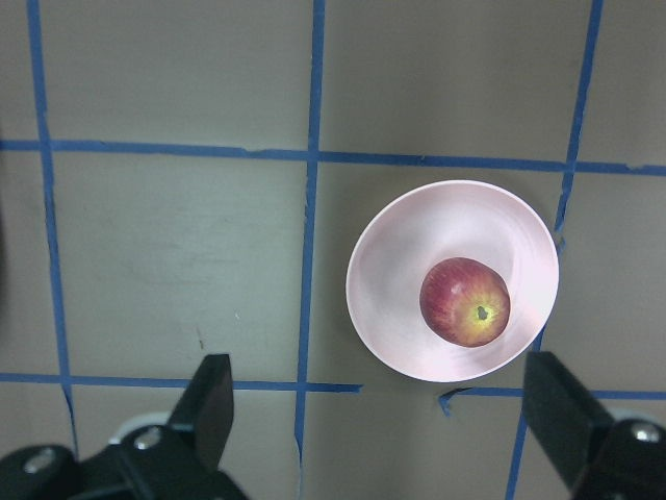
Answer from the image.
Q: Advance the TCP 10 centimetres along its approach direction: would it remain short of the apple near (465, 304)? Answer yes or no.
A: Yes
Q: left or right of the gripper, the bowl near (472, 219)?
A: right
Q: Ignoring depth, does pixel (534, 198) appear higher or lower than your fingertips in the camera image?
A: Higher
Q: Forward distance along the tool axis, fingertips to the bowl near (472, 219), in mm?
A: 305
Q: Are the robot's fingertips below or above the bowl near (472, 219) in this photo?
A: Below
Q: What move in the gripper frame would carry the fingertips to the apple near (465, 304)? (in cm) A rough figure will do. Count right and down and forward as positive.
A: [9, 6, 24]
